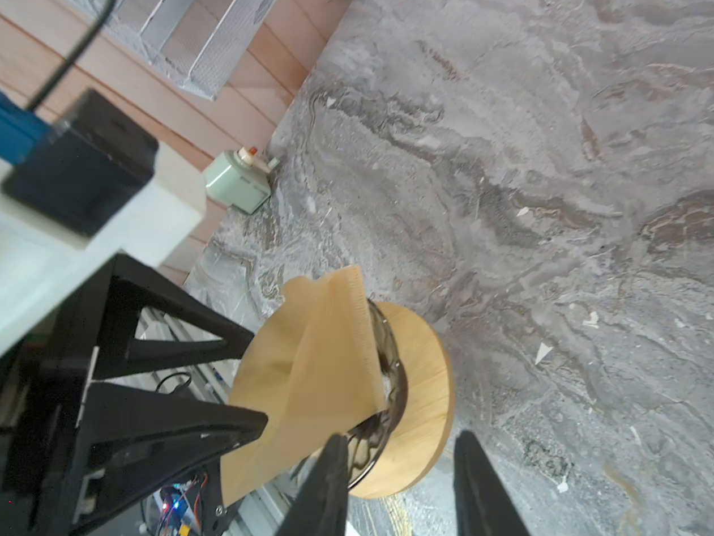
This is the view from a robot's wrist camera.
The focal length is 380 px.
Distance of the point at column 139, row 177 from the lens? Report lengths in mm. 123
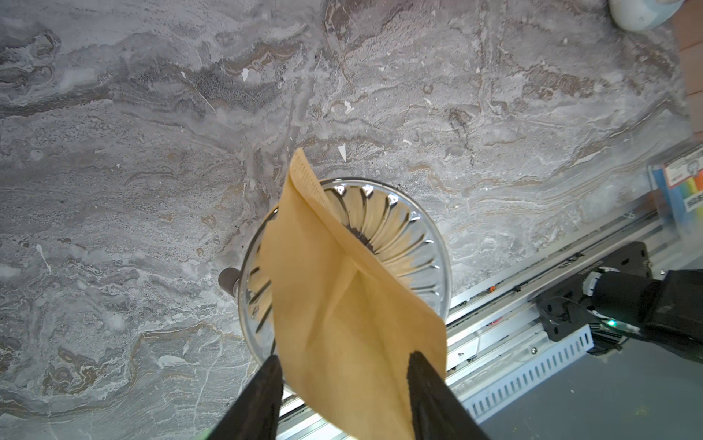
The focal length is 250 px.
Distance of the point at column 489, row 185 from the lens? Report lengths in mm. 334
